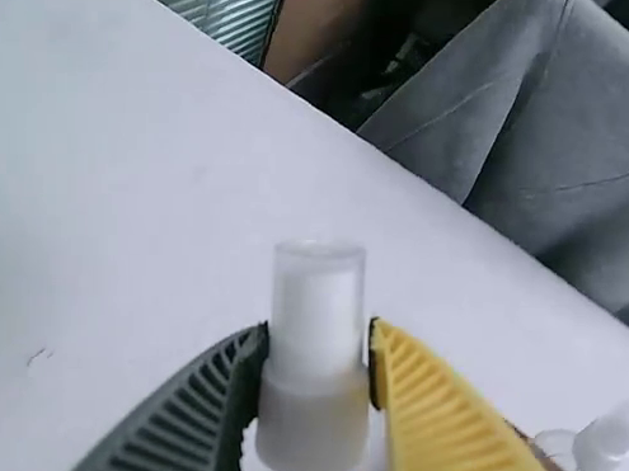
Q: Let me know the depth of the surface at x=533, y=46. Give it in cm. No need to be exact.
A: The depth is 44 cm.
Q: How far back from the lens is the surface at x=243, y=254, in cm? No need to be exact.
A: It's roughly 41 cm from the lens.
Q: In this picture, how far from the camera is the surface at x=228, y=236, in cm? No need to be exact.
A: 42 cm from the camera.
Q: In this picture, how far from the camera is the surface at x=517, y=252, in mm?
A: About 521 mm from the camera.
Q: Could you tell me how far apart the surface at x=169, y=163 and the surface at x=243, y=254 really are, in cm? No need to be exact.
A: Straight line: 9 cm.
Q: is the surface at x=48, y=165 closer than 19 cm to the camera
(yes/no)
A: no
